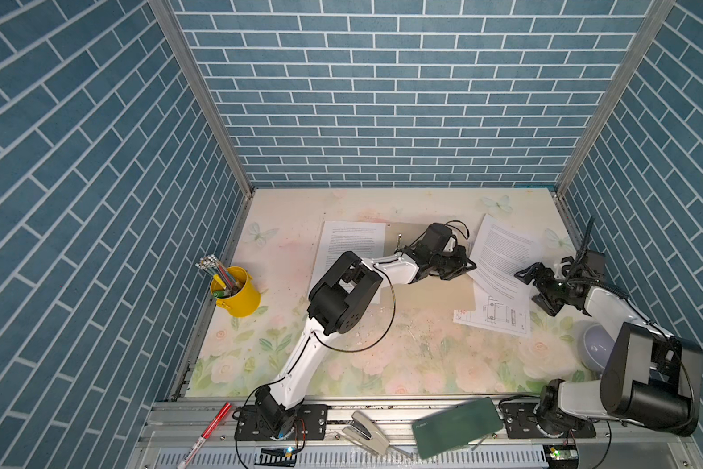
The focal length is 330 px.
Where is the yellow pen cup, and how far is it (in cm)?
(233, 289), 82.6 cm
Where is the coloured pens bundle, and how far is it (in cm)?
(211, 263), 82.8 cm
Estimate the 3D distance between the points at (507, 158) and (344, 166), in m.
0.59
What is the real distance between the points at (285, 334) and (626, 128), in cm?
112.2
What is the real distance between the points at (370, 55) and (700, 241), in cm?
89.9
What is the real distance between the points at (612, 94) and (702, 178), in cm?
38.2
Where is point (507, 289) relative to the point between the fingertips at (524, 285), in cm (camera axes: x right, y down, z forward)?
-2.6, 2.2, 5.7
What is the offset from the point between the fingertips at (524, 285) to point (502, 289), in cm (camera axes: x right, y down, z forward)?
-4.2, 2.2, 5.7
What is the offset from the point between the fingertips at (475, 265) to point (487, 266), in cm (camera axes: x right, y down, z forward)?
5.3, 1.3, 6.0
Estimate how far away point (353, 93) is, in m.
0.98
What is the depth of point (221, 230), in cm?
110.6
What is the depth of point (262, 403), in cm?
65.8
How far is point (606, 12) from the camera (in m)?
0.82
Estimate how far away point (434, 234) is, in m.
0.81
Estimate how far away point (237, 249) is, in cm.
106.4
